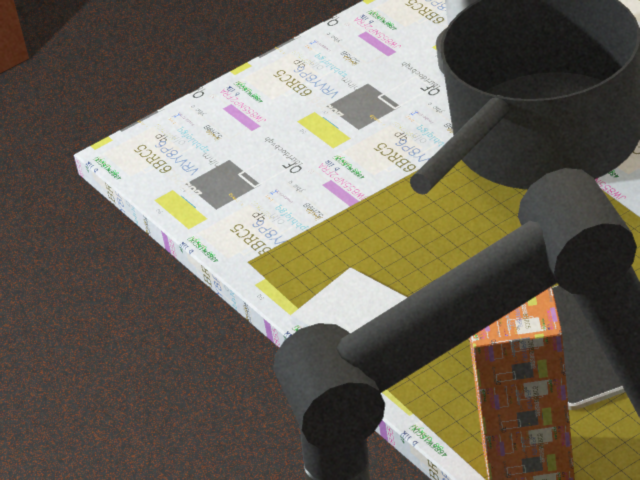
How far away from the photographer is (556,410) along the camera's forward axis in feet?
6.31

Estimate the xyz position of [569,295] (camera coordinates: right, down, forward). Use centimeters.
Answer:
(23.5, 5.2, 216.6)

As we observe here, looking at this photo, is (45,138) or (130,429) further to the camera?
(45,138)

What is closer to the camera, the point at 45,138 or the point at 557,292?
the point at 557,292

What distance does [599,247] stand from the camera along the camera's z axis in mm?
1526

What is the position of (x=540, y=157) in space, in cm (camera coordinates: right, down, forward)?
(21.8, -8.2, 227.3)

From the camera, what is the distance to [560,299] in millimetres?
2163

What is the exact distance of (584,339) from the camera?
211.8 centimetres

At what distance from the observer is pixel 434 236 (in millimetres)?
2269

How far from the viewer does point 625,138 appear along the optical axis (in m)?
2.30

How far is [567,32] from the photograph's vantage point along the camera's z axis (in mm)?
2403

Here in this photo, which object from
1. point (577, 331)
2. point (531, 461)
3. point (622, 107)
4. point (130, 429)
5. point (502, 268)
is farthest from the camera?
point (130, 429)

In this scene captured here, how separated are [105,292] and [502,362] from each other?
1573 millimetres

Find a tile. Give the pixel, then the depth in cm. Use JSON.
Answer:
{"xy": [348, 302], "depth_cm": 220.3}

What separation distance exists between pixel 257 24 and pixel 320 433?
7.762 feet

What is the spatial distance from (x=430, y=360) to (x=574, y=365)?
1.845 feet

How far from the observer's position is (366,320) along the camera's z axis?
218.0 centimetres

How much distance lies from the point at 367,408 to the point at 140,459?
5.251 ft
